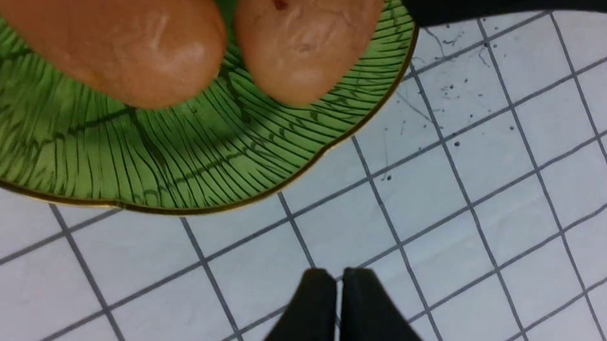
> At what distance from the camera does the spot at pixel column 354, row 163 appear (cm)? Tell me briefly.
Roughly 30.6 centimetres from the viewpoint.
> Distance of the spot at pixel column 188, row 75 from the lens (cm)? Tell me briefly.
Estimated at 22.7 centimetres.
> How far would I have to move to get from the spot at pixel column 354, row 163 to the spot at pixel column 221, row 77 in a straight line (cm)? Tell me briefly.
Close to 8.1 centimetres.
> Distance of the spot at pixel column 467, row 178 from the lens (cm)? Tell me briefly.
Around 32.3 centimetres.
> What distance separates the spot at pixel column 456, row 54 from the camera (cm)? Tell me briefly.
Somewhere near 32.2 centimetres.
> What's the camera's distance to the spot at pixel column 221, row 77 (cm)? Tell me briefly.
28.7 centimetres or so.
> What distance is the spot at pixel column 276, row 140 from the camera at (cm)? Tell me briefly.
Depth: 28.2 centimetres.
